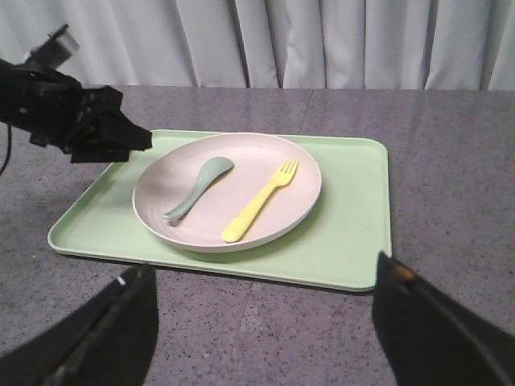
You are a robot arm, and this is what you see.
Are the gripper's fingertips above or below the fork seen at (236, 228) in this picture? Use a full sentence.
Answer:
In the picture, the gripper's fingertips are below the fork seen at (236, 228).
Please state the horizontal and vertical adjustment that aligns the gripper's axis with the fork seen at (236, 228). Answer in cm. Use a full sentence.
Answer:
It's 2.5 cm to the left and 12.8 cm down in the gripper's frame.
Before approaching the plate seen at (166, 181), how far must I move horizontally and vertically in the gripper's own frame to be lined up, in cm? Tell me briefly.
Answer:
It's 12.1 cm to the left and 10.8 cm down.
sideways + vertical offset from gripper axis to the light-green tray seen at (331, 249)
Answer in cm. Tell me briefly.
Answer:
Go 7.5 cm to the right and 13.7 cm down.
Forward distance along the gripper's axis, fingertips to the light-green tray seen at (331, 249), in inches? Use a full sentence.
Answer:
The forward offset of the light-green tray seen at (331, 249) from the gripper's fingertips along the tool axis is 10.4 in.
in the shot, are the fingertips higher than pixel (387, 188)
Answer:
No.
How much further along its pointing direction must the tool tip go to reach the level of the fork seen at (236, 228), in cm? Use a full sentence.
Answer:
The gripper's remaining advance to be level with the fork seen at (236, 228) is 29.2 cm.
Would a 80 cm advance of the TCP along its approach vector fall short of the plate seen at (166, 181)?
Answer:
No
